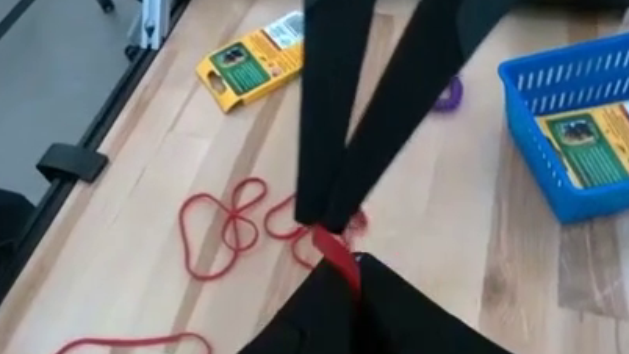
Am I right that the spot at pixel x=604, y=350 is closer to the camera than the spot at pixel x=79, y=13, or not?
Yes
Am I right that the spot at pixel x=97, y=229 is closer to the camera than the spot at pixel x=44, y=85, or not?
Yes
Am I right that the spot at pixel x=24, y=254 is closer to the camera than the spot at pixel x=604, y=288, or not?
No
Tell me if the spot at pixel x=462, y=284 is nearer to the camera than 45 cm.
Yes
What is the Euclidean distance between the spot at pixel x=79, y=13 and the spot at pixel x=97, y=229, in cm?
189.8 cm or so.
